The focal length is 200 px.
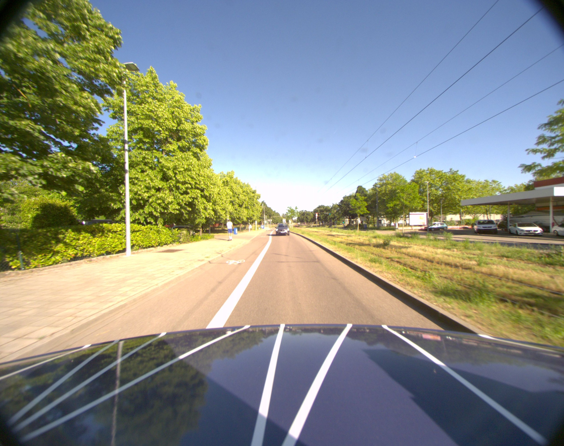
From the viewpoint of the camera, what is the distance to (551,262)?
7.09 meters

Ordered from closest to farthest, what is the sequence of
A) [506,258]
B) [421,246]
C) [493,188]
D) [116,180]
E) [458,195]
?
1. [506,258]
2. [116,180]
3. [421,246]
4. [458,195]
5. [493,188]

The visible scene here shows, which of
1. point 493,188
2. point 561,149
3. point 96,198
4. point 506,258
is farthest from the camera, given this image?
point 493,188

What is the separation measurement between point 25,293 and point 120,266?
2.85 m

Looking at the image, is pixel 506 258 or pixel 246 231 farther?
pixel 246 231

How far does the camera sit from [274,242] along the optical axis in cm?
1785

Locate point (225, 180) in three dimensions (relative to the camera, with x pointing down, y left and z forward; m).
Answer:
(-6.23, 8.01, 27.66)

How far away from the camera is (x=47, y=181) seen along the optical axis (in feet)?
16.5

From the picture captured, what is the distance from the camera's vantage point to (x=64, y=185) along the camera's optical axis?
551 centimetres

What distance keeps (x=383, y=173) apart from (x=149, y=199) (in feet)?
182

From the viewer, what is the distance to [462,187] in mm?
39174

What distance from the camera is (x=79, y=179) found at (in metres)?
5.67

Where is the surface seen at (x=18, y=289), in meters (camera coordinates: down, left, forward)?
(1.56, 6.39, 4.79)

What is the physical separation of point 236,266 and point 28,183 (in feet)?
19.6

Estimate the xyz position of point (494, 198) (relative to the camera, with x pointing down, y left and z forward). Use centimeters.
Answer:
(-346, -2734, 2568)

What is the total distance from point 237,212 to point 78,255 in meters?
22.2

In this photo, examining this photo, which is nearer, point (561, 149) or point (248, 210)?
point (561, 149)

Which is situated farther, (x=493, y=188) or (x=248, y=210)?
(x=493, y=188)

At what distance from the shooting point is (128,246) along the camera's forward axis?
9054mm

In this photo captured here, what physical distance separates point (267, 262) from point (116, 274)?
17.2 feet

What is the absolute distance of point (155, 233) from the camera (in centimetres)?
1132

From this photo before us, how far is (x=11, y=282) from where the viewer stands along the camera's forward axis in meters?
5.31

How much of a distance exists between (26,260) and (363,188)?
67.6 metres
